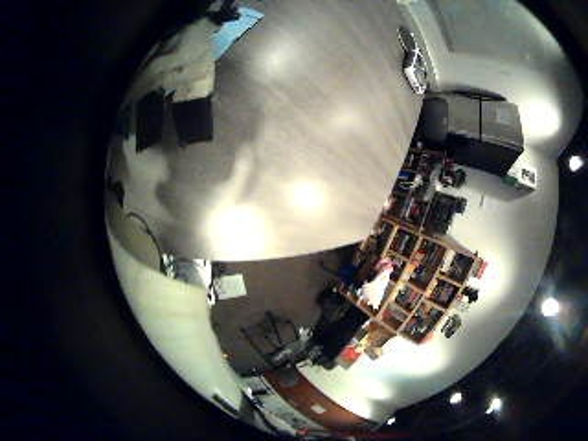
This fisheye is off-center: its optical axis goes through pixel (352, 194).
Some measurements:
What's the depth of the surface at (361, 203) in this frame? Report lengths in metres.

The depth is 0.437m.

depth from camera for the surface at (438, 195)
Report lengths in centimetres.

That's 165.8cm.

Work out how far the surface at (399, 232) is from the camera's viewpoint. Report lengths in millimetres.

Roughly 1940mm.

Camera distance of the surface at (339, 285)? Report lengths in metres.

Somewhere near 2.014m.

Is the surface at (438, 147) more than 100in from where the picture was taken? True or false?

False

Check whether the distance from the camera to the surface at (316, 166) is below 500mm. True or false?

True

